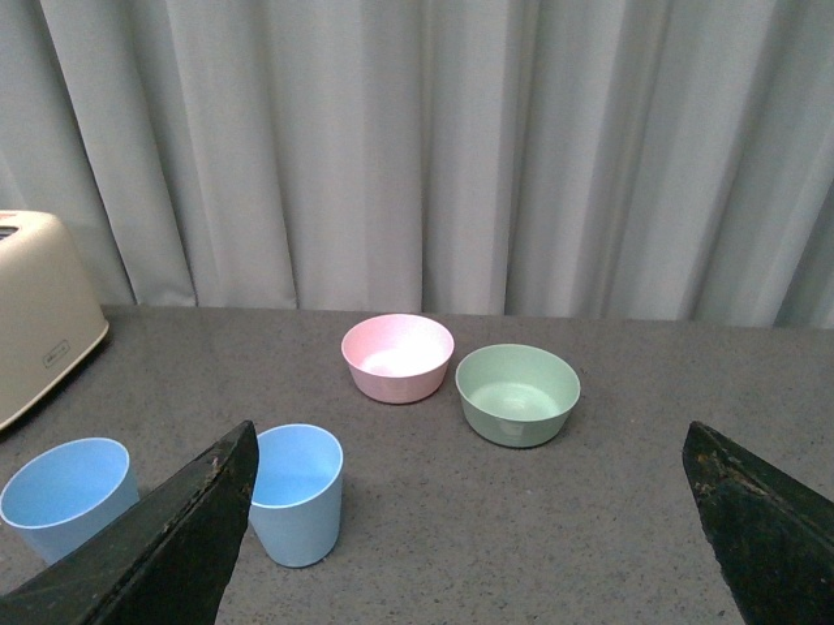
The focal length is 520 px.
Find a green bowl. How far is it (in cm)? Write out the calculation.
Pixel: (519, 389)
Endpoints: (461, 395), (579, 395)
Size in pixels = 579 - 461 = 118 px
Actual size: about 11.4 cm
Depth = focal length * actual size / size in pixels = 520 * 11.4 / 118 = 50.2 cm
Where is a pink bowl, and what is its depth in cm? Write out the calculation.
Pixel: (398, 354)
Endpoints: (345, 358), (448, 358)
Size in pixels = 448 - 345 = 103 px
Actual size: about 11.2 cm
Depth = focal length * actual size / size in pixels = 520 * 11.2 / 103 = 56.5 cm
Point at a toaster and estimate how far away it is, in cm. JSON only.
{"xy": [54, 322], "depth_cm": 54.8}
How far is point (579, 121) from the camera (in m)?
0.60
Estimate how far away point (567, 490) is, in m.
0.44
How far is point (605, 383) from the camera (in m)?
0.57
